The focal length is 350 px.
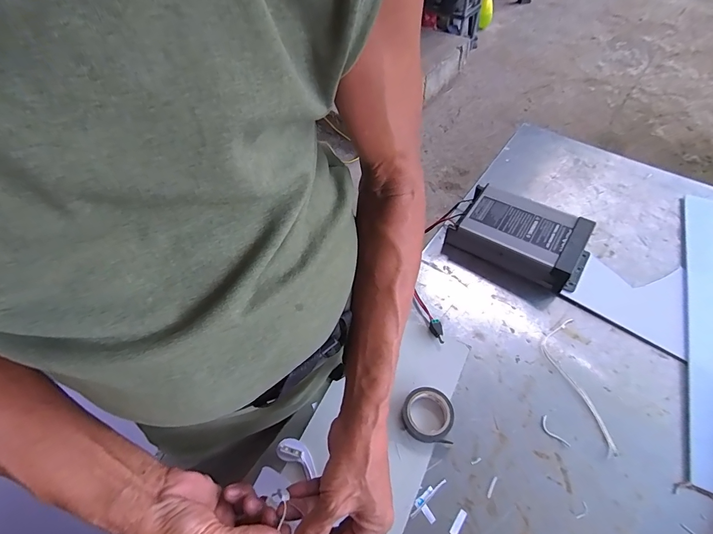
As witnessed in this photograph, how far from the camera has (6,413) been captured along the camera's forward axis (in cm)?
27.8

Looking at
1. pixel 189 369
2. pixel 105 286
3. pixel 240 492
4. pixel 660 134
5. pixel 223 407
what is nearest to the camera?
pixel 105 286

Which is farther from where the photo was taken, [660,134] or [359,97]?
[660,134]

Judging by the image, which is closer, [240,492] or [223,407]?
[223,407]

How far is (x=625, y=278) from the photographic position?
51.1 cm

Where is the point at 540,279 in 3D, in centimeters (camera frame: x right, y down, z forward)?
(26.0, 1.8, 50.2)

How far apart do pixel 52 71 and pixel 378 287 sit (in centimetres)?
26.6

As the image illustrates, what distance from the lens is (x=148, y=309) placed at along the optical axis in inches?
8.90

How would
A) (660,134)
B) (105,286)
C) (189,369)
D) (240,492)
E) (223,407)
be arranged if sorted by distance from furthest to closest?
(660,134) → (240,492) → (223,407) → (189,369) → (105,286)

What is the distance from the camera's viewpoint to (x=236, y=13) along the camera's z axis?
0.502 ft

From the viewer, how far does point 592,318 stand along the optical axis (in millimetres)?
483

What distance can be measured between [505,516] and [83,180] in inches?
17.99

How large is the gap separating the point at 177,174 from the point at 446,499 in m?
0.400

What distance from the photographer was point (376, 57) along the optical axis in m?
0.226

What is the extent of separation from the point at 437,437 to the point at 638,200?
0.529 m

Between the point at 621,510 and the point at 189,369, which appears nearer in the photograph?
the point at 189,369

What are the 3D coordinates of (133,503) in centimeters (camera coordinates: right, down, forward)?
(-17.7, 18.8, 28.2)

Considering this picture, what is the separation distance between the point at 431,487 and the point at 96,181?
40.6cm

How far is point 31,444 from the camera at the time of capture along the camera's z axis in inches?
10.85

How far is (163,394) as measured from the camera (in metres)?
0.250

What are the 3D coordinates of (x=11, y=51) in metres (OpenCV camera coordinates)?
(-0.118, -0.073, 0.121)

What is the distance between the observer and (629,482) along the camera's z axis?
1.245ft

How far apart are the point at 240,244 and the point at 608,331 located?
0.488 m
